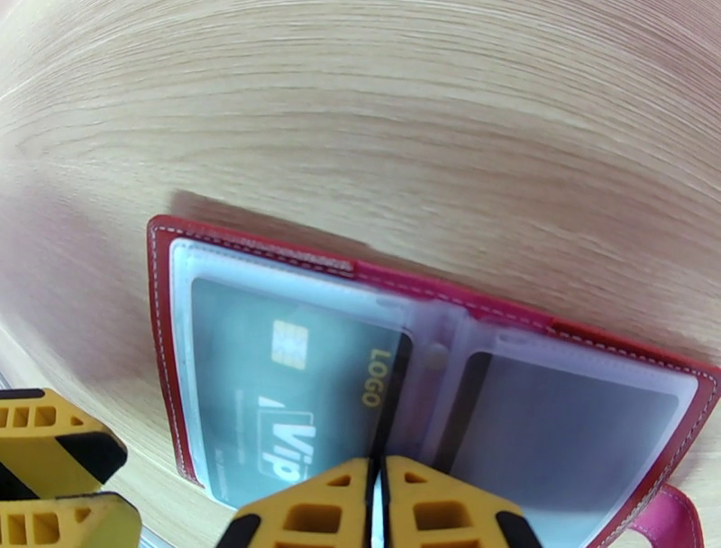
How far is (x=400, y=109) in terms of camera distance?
0.232 feet

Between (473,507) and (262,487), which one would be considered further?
(262,487)

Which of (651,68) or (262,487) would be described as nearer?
(651,68)

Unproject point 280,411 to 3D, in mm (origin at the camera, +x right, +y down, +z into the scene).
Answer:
(-24, 33, 91)

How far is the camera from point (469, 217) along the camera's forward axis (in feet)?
0.241

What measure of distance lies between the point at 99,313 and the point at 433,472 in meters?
0.132

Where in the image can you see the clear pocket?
(187,296)

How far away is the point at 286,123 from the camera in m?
0.078

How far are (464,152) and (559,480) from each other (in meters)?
0.082

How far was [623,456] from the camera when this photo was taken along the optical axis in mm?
73

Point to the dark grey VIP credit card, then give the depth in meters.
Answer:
(270, 388), 0.090 meters

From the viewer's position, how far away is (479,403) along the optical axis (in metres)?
0.078

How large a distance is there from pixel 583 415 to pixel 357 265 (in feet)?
0.203

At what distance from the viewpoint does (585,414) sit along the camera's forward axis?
7.3 centimetres

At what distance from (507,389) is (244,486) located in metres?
0.091

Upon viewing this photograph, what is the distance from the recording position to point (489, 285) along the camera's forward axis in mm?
76

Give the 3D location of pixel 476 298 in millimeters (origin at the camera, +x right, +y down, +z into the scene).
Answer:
(21, 3, 75)

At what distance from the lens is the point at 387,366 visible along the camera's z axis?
80 mm

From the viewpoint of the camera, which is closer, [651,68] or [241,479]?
[651,68]
